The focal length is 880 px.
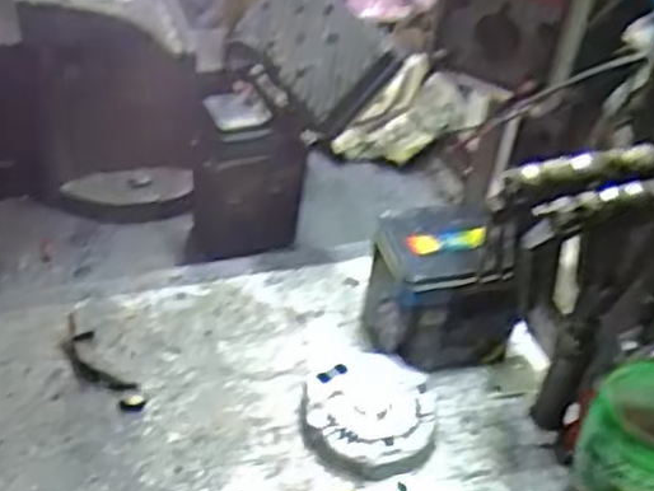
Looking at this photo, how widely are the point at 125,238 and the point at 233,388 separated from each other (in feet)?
0.903

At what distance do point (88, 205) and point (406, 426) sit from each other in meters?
0.454

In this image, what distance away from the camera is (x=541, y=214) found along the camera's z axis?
0.615m

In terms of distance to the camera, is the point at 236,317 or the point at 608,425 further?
the point at 236,317

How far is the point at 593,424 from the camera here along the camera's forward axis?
0.585 metres

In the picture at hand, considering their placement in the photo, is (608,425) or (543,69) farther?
(543,69)

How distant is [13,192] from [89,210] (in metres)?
0.088

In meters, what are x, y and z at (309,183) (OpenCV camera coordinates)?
(-0.023, -0.078, 1.125)

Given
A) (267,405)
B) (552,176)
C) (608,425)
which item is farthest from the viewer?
(267,405)

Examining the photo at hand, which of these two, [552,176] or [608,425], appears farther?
[552,176]

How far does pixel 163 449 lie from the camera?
73.1 centimetres

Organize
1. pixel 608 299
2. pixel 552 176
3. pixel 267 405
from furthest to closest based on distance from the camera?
1. pixel 267 405
2. pixel 608 299
3. pixel 552 176

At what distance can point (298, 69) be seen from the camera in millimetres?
882

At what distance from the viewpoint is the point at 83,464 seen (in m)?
0.709

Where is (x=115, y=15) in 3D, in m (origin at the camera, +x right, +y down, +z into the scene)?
(-0.213, -0.231, 0.877)

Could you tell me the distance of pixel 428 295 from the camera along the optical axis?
2.539 feet

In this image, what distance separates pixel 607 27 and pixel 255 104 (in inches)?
13.11

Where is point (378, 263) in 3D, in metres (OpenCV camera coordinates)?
(0.052, 0.019, 0.913)

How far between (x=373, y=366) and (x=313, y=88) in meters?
0.271

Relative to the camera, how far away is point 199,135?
0.924 meters

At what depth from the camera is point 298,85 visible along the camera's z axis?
86.6cm

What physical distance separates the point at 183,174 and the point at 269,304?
0.196 metres

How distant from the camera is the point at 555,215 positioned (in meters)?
0.618
